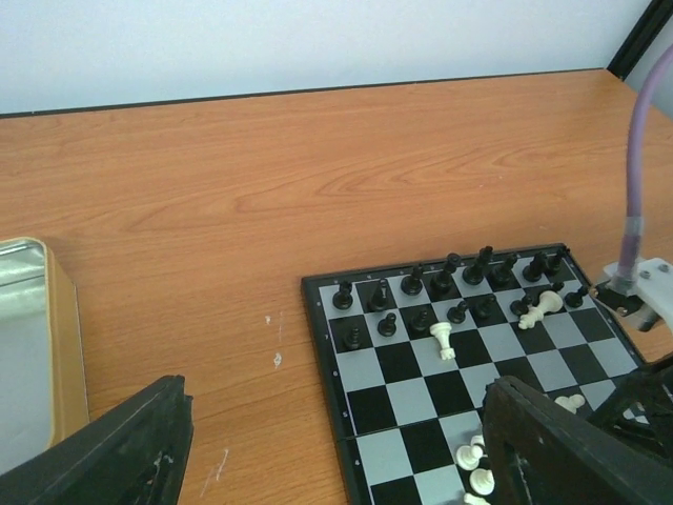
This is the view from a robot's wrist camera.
depth of the white pawn at (550, 300)
Write numbers in words.
thirty-six centimetres
depth of the board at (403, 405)
Write numbers in words.
thirty-one centimetres
left or right for the board
right
camera image wise should i go up or down to be aiming at the board
down
Quick one: lateral offset from the jaws to the white pawn at (550, 300)? Write numbers in words.
nineteen centimetres to the right
